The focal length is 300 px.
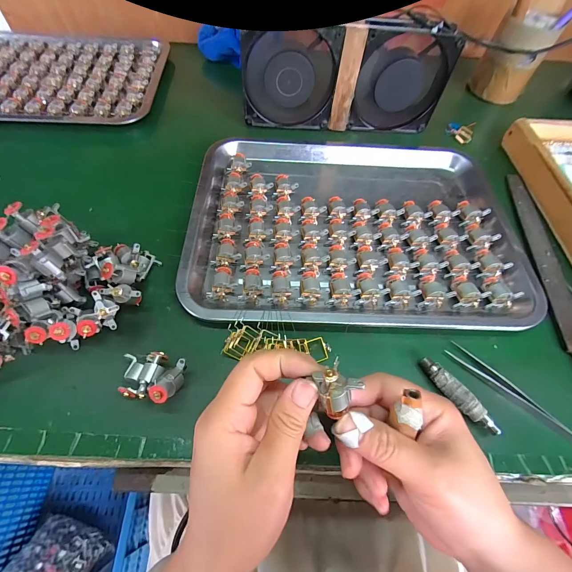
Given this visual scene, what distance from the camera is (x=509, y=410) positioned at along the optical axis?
0.807 ft

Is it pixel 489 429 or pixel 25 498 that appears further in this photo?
pixel 25 498

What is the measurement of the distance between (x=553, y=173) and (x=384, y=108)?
0.225 m

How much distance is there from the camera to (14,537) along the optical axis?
722 mm

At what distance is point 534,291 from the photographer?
0.296 metres

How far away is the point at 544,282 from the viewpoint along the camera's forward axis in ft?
1.042

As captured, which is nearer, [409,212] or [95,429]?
[95,429]

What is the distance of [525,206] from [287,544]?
1.668 feet

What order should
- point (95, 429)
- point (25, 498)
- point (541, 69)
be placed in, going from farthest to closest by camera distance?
point (25, 498), point (541, 69), point (95, 429)

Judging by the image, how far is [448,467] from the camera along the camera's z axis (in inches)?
6.17

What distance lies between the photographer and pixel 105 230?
1.079 feet

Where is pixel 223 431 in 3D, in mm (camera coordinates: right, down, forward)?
(-31, 72, 151)

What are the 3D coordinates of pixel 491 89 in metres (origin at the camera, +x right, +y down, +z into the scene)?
(0.342, -0.327, 0.504)

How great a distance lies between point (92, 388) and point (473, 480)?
10.62 inches

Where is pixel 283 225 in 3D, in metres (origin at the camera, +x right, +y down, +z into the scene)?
(-0.003, -0.066, 0.330)

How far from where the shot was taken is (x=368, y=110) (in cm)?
43.2

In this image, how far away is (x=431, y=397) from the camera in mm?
181

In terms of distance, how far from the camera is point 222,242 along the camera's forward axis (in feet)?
1.046

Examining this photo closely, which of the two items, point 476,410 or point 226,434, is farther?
point 476,410

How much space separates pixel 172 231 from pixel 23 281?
0.143m

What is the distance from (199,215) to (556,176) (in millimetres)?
422

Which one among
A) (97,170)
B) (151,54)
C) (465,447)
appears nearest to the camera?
(465,447)

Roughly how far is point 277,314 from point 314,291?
0.142 ft
